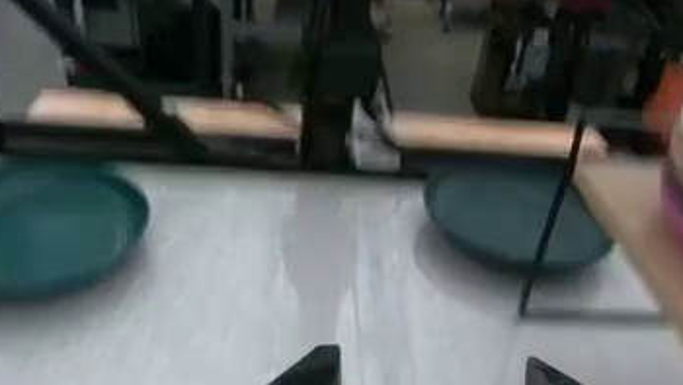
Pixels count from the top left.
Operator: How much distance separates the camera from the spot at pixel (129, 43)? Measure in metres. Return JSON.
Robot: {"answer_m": 2.55}
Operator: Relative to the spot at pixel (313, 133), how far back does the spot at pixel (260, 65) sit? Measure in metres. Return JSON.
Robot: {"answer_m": 2.20}
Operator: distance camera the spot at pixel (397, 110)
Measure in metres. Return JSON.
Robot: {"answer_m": 2.82}
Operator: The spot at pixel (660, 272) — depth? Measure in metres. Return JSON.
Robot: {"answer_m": 0.33}
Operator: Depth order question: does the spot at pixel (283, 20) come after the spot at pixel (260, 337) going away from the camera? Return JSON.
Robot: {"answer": true}
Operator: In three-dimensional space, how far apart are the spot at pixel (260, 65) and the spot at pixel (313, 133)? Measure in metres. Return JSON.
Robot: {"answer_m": 2.28}
